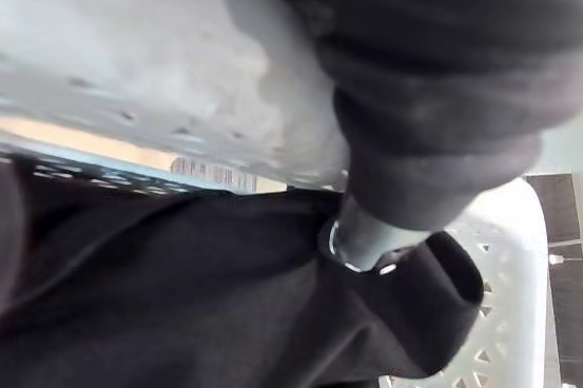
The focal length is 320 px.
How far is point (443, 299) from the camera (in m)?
0.091
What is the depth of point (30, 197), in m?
0.092
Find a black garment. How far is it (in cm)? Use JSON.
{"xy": [191, 314], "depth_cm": 8.7}
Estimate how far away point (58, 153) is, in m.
0.072
